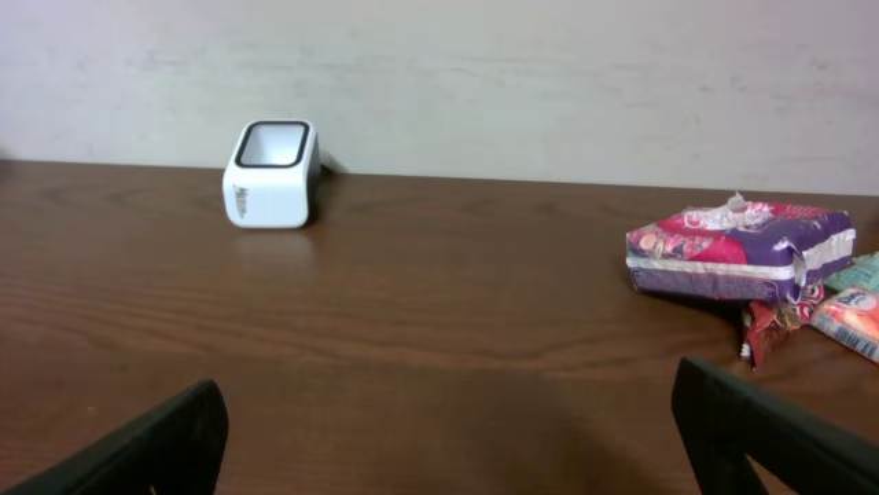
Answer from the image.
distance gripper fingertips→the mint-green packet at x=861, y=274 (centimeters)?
43.9
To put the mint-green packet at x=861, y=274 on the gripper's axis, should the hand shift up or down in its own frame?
down
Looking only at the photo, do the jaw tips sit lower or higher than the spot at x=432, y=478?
higher
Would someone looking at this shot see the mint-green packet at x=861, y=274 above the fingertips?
yes
